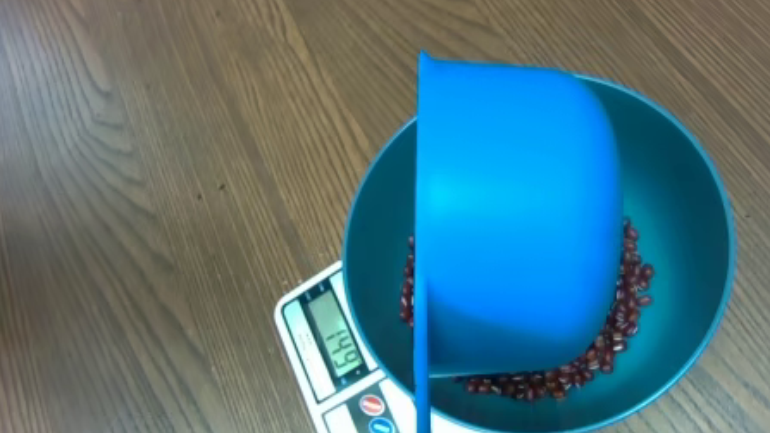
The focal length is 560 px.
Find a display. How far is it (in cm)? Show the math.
Position in the image: (335, 333)
Opposite edges: (319, 295), (349, 372)
Span in pixels = √((349 − 319)² + (372 − 295)²) = 83 px
Real span ≈ 5.2 cm
Depth = focal length × real span ÷ span in pixels = 560 × 5.2 ÷ 83 = 35.1 cm
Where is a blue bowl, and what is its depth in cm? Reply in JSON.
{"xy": [676, 195], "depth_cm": 26.1}
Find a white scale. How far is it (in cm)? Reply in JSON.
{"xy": [357, 404], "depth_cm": 32.4}
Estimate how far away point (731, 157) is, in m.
0.34
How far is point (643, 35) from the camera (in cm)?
37.9
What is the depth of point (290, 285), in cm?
37.5
